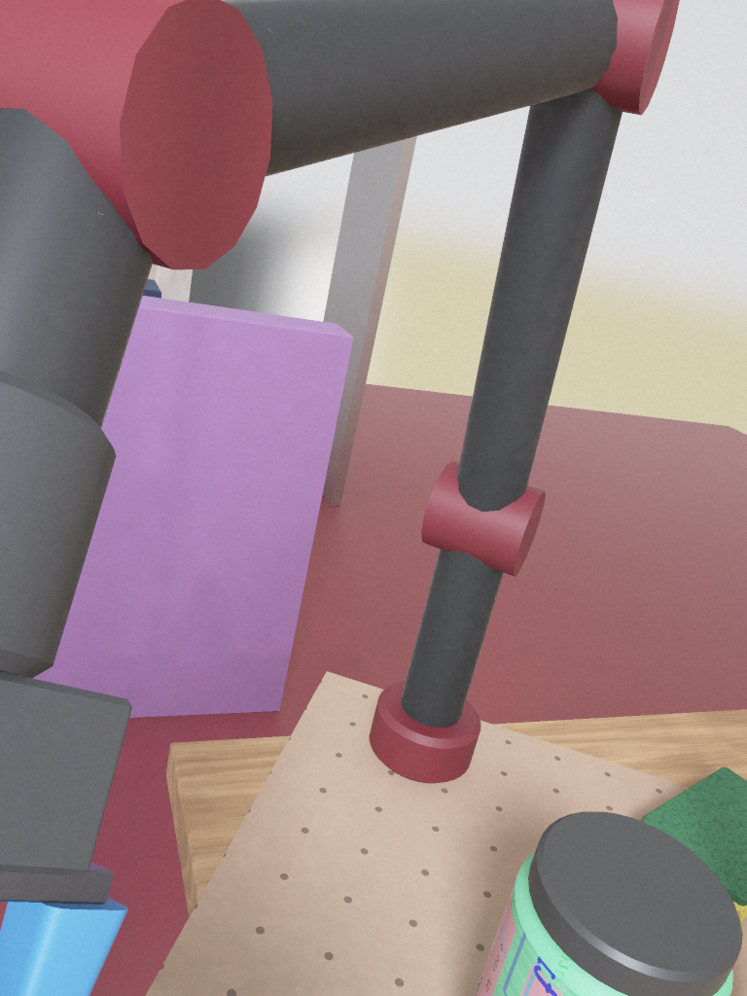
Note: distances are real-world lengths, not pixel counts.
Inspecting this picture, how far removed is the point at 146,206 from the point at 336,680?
0.483 meters

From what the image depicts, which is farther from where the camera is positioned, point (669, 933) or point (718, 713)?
point (718, 713)

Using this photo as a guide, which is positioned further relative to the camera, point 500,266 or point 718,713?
point 718,713

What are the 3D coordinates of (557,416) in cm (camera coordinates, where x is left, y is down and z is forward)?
(-121.0, -53.3, 538.4)

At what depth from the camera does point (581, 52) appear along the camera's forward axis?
0.302 meters

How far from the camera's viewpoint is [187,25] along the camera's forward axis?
0.502 ft

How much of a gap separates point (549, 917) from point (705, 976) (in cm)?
5.0

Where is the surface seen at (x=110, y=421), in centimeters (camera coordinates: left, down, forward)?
(49.0, -14.2, 152.8)

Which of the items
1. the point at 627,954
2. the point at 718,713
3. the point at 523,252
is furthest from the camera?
the point at 718,713

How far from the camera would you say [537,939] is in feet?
0.925

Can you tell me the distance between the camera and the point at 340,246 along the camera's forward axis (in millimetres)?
3225

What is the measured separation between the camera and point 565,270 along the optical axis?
15.18 inches

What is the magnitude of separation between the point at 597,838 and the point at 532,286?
24.2cm

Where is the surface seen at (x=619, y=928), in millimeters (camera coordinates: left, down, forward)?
(-81, 142, 270)

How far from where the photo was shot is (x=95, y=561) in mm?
1633

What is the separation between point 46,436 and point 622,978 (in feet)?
0.804

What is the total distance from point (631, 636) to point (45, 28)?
2.743m

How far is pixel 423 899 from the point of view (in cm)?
43.4

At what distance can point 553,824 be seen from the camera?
31.1 cm

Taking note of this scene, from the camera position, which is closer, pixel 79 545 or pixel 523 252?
pixel 79 545

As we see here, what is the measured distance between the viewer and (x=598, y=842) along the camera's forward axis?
306 millimetres

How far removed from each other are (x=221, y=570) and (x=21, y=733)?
162.0 centimetres

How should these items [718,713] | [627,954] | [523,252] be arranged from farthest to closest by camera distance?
[718,713]
[523,252]
[627,954]
